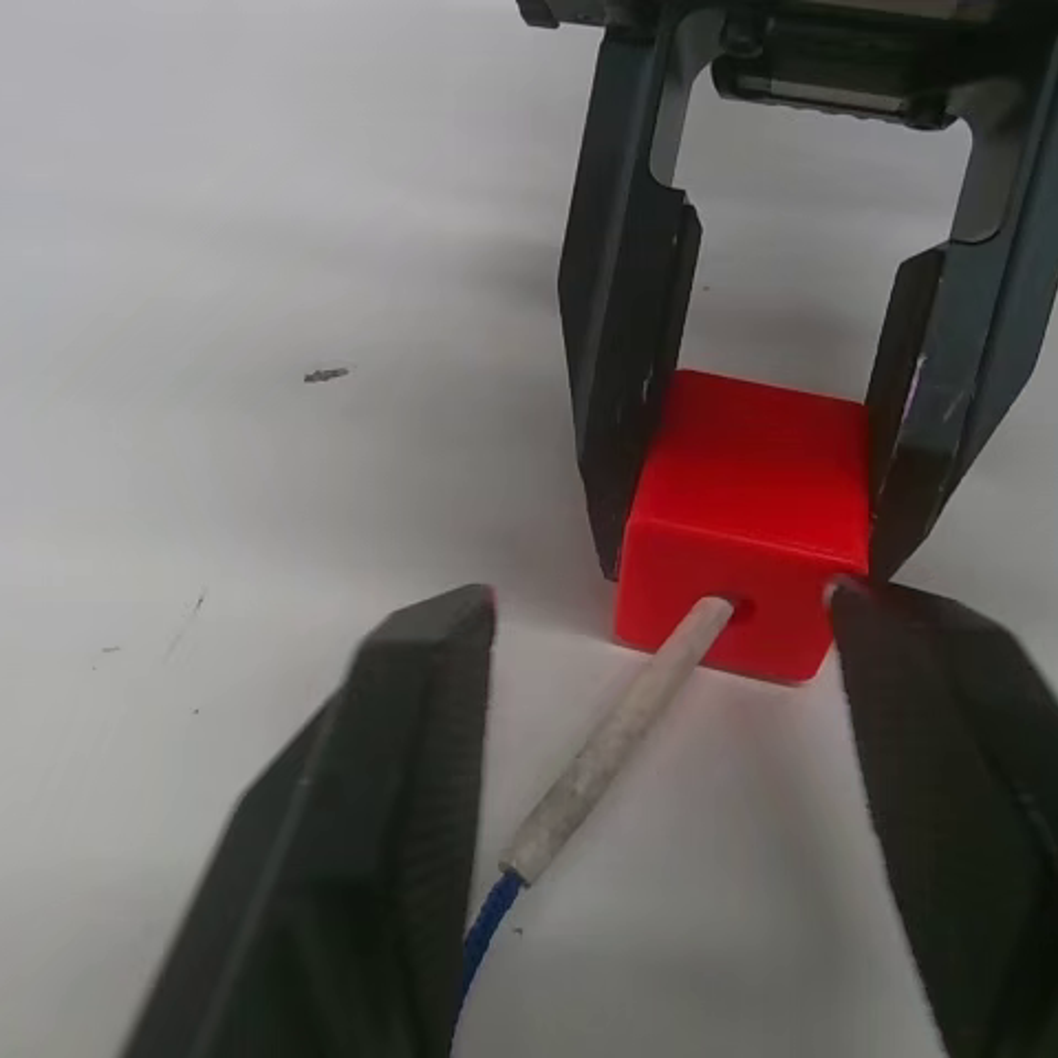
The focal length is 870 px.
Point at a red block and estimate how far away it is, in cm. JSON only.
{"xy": [750, 512], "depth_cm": 10.4}
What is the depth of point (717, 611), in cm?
10.8
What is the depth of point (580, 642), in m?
0.123
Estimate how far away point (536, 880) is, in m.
0.103
